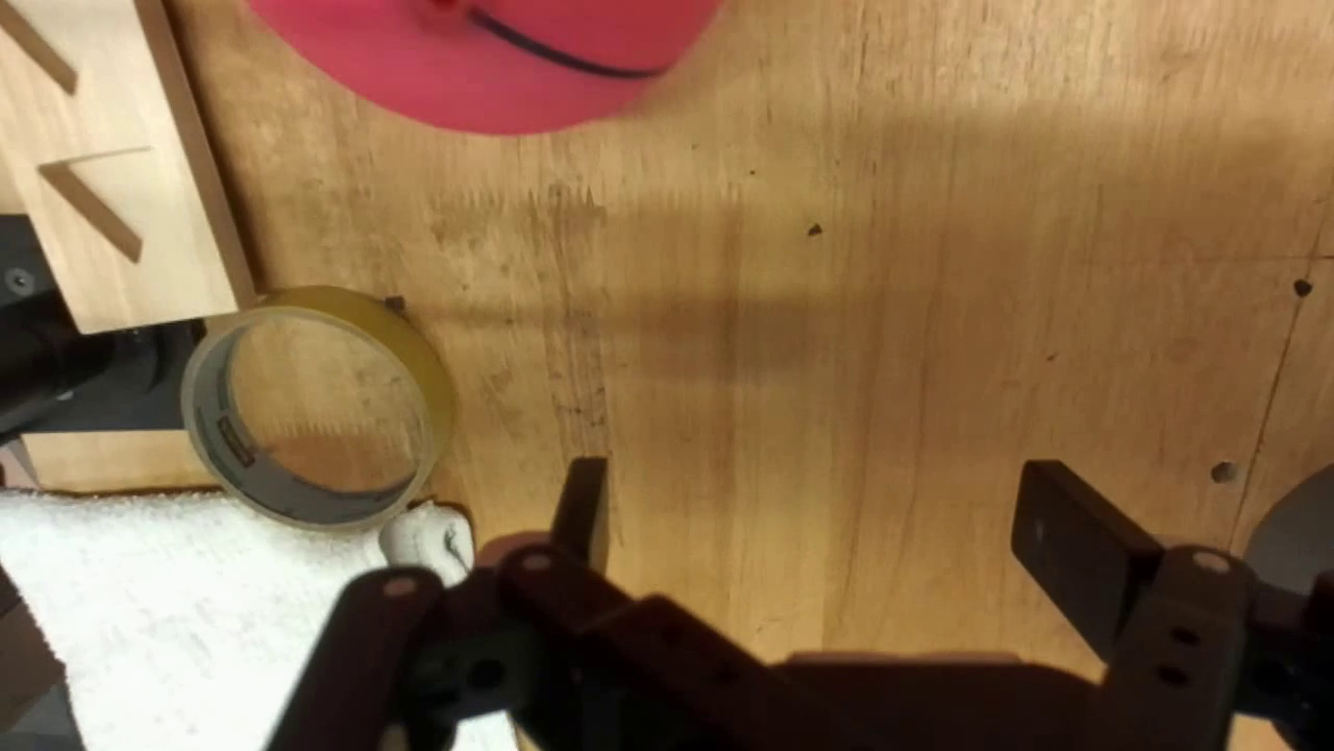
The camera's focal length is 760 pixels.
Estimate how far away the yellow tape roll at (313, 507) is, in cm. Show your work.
Physical span ≈ 8.6 cm
Edge pixels: (250, 505), (385, 307)
Span in the image = √((385 - 250)² + (505 - 307)²) = 240 px
Distance = focal length · physical span / span in the image = 760 · 8.6 / 240 = 27.2 cm
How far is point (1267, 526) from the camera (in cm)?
28.3
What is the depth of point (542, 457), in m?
0.281
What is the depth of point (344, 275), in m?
0.256
